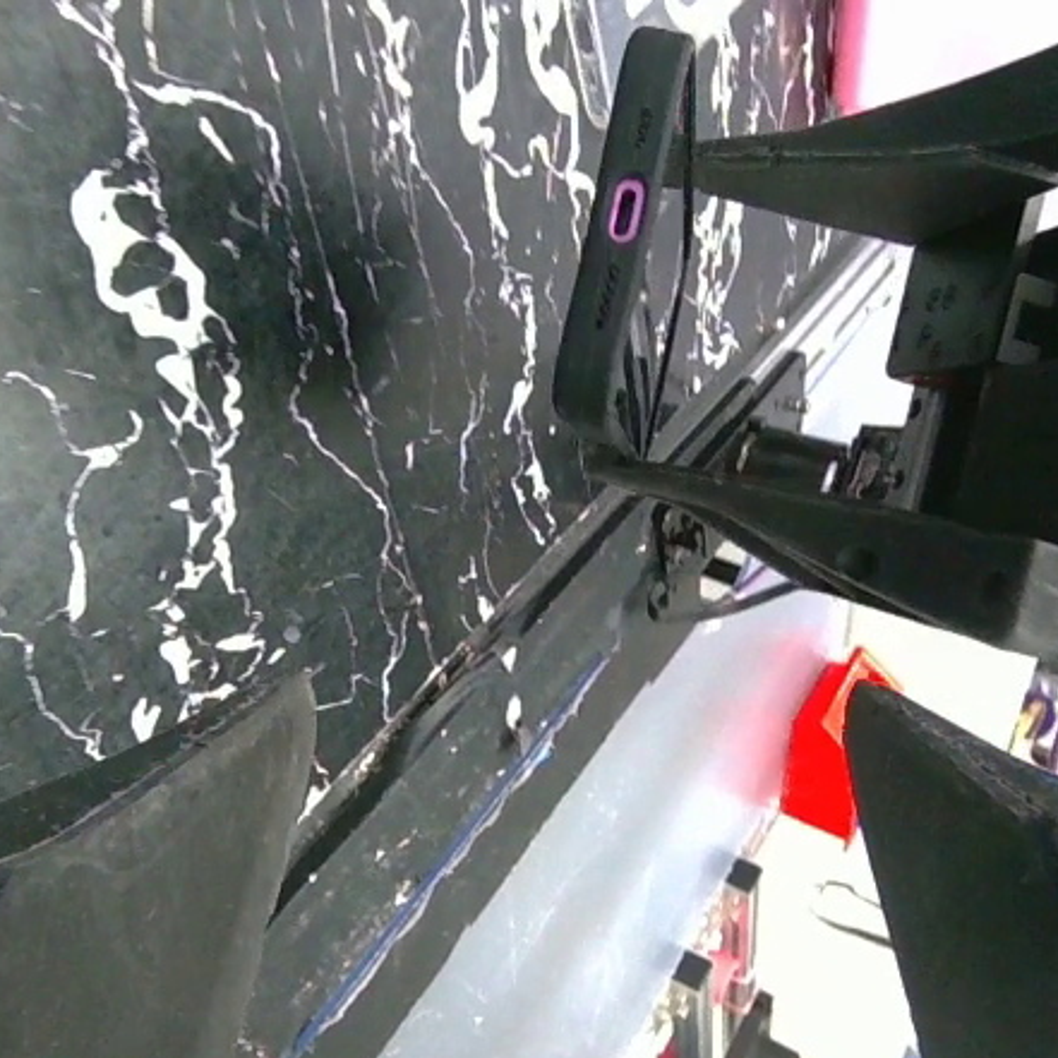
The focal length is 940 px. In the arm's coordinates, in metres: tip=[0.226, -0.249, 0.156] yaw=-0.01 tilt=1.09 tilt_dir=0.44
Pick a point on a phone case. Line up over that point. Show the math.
Phone case: at (603, 337)
Spot straight below the gripper: (58, 522)
Offset right in the image ≈ 0.041 m
Offset up in the image ≈ 0.046 m
Image right, in the arm's axes = (cos(yaw), sin(yaw)) = (cos(-0.01), sin(-0.01)) = (1.000, -0.010)
Image up, in the arm's axes = (-sin(yaw), cos(yaw)) = (0.010, 1.000)
Move = offset right × image right + offset up × image up = 0.041 × (1.000, -0.010) + 0.046 × (0.010, 1.000) = (0.041, 0.046) m
Goal = tip + move = (0.226, -0.249) + (0.041, 0.046) = (0.267, -0.203) m
Distance to move = √(0.041² + 0.046²) = 0.062 m
Lined up before moving (within 0.02 m)? 0.062 ≥ 0.02, so no
